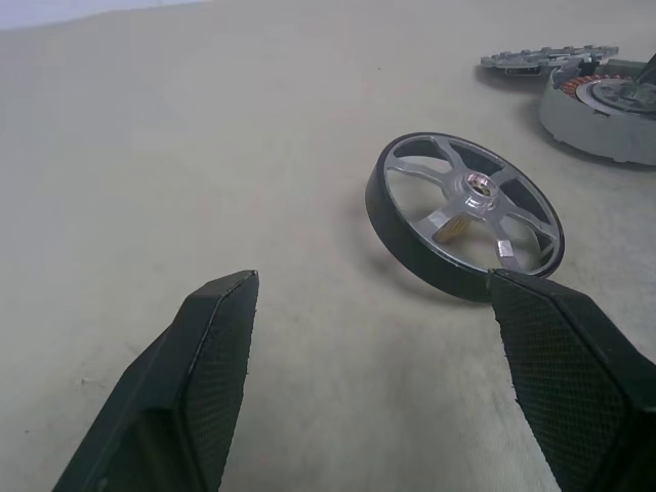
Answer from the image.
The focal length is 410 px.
Depth-wise, the spot at pixel [575, 393] or the spot at pixel [369, 281]: which comes first? Format: JSON
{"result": "spot at pixel [575, 393]"}
how far the spot at pixel [575, 393] from the spot at pixel [545, 60]
Measure in inches. Format: JSON
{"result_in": 10.8}
Not the pixel distance, the real one: how far is the spot at pixel [408, 139] from the spot at pixel [369, 281] in inches? Format: JSON
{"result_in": 2.1}
How much distance separates the camera from the spot at pixel [545, 60] in inches? Format: JSON
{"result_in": 10.6}
From this vantage point, how far off is the spot at pixel [287, 359] in inches? Format: JSON
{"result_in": 4.6}
